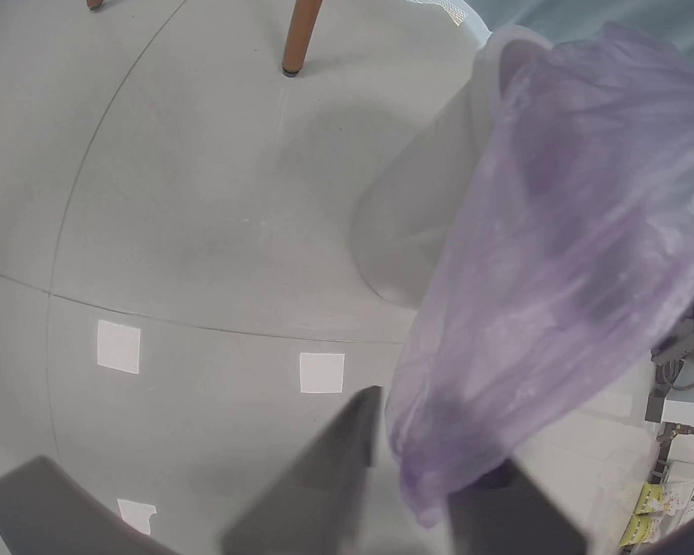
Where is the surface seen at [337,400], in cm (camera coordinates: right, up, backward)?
(-1.5, -14.4, -29.9)

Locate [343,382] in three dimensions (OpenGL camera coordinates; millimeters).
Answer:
(-6, -123, -303)

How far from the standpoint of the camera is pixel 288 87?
29.8 cm

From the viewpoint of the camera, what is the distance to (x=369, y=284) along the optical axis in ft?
1.021

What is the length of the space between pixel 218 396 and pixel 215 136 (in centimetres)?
28.4

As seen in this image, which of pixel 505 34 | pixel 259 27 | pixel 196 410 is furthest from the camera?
pixel 259 27

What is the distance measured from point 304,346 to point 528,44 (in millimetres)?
335

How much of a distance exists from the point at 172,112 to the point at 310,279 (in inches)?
10.31

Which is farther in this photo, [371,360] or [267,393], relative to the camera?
[371,360]

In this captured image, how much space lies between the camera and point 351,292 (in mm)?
312

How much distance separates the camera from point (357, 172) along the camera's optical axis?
32.3 cm

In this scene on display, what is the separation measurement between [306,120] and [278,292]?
0.705ft

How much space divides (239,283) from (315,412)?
16.5cm

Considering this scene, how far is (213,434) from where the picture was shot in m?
0.254

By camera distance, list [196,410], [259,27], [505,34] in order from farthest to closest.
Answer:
1. [259,27]
2. [196,410]
3. [505,34]

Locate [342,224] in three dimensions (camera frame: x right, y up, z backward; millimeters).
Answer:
(-6, 62, -313)

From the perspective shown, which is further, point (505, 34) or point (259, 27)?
point (259, 27)

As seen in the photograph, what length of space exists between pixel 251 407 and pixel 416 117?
1.484 ft

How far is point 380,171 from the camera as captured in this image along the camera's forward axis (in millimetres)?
335

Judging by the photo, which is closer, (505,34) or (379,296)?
(505,34)

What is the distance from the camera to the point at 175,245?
0.842ft

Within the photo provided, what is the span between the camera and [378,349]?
31.9 cm

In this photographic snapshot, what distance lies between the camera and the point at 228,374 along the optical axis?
266 millimetres
